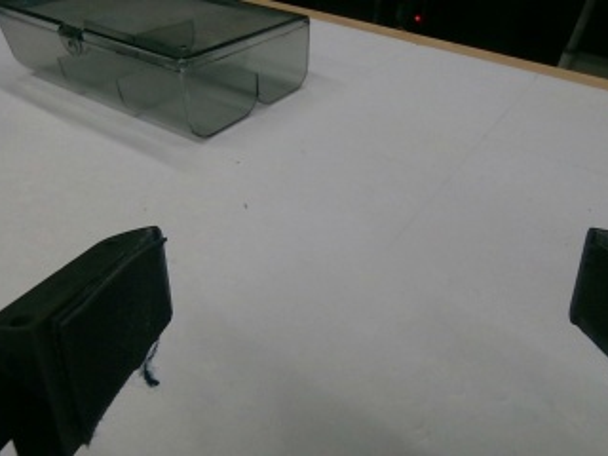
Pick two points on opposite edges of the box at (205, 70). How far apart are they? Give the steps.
Actual size ≈ 20.4 cm
Edges: (29, 70), (306, 70)
Size in the image = 306 − 29 = 277 px
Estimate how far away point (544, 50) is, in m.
1.41
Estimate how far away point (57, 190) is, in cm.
20.3
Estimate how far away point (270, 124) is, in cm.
26.9
